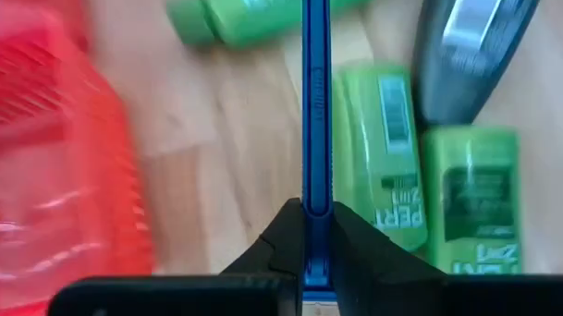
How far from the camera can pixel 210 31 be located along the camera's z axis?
14.7 centimetres

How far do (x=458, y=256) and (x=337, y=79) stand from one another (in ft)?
0.30

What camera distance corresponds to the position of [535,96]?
16.7 centimetres

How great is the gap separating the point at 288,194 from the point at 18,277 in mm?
138

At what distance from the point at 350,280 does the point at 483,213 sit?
3.21 inches

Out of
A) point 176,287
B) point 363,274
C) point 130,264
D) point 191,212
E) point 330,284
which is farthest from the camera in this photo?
point 191,212

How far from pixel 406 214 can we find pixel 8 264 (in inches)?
7.51

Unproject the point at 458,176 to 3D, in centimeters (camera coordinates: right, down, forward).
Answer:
(7.5, 0.8, 12.4)

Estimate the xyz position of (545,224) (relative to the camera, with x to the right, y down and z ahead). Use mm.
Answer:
(141, 35, 155)

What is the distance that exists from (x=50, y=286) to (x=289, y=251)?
14.5 cm

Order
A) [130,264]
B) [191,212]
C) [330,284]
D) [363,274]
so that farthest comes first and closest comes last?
[191,212] > [130,264] > [330,284] > [363,274]

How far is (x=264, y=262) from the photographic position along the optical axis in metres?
0.06

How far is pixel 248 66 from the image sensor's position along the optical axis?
172 millimetres

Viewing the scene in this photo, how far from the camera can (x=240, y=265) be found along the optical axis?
0.06m

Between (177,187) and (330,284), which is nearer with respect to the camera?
(330,284)

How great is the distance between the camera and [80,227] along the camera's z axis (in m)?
0.15

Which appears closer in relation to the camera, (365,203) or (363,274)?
(363,274)

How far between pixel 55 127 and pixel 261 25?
121 millimetres

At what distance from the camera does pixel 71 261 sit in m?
0.15

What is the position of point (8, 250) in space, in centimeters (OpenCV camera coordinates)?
(-13.5, 4.6, 14.9)

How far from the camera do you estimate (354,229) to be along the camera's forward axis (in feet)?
0.26

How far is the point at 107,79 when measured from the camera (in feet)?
0.56

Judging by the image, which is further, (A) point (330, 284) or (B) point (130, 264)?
(B) point (130, 264)
